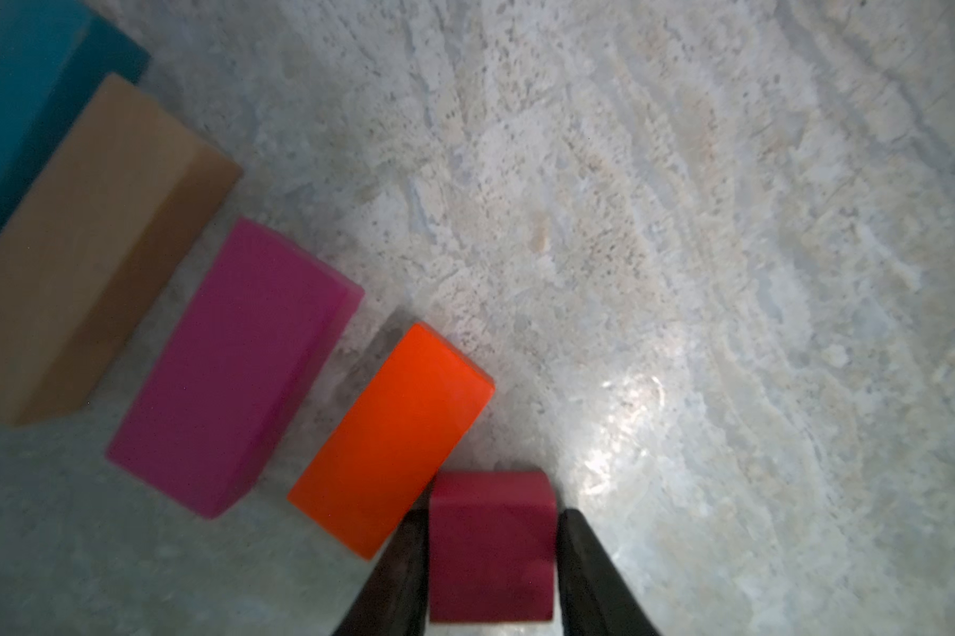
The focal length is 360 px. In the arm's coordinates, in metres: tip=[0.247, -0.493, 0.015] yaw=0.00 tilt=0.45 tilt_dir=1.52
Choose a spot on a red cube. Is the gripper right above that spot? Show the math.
Red cube: pixel (493, 546)
Spot straight below the gripper: (491, 526)
Error right in the image ≈ 0.000 m
Error up in the image ≈ 0.003 m
Image right, in the arm's axes = (cos(yaw), sin(yaw)) = (cos(0.00), sin(0.00)) = (1.000, 0.000)
Image up, in the arm's axes = (-sin(yaw), cos(yaw)) = (0.000, 1.000)
Move = error right × image right + error up × image up = 0.000 × (1.000, 0.000) + 0.003 × (0.000, 1.000) = (0.000, 0.003) m
Goal = tip + move = (0.247, -0.493) + (0.000, 0.003) = (0.247, -0.490) m
Length of the move = √(0.000² + 0.003²) = 0.003 m
Lined up (within 0.02 m)? 0.003 < 0.02, so yes
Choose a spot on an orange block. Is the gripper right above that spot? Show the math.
Orange block: pixel (393, 435)
Spot straight below the gripper: (491, 526)
Error right in the image ≈ -0.022 m
Error up in the image ≈ 0.027 m
Image right, in the arm's axes = (cos(yaw), sin(yaw)) = (cos(0.00), sin(0.00)) = (1.000, 0.000)
Image up, in the arm's axes = (-sin(yaw), cos(yaw)) = (0.000, 1.000)
Move = error right × image right + error up × image up = -0.022 × (1.000, 0.000) + 0.027 × (0.000, 1.000) = (-0.022, 0.027) m
Goal = tip + move = (0.247, -0.493) + (-0.022, 0.027) = (0.225, -0.466) m
Length of the move = √((-0.022)² + 0.027²) = 0.035 m
Lined up (within 0.02 m)? 0.035 ≥ 0.02, so no
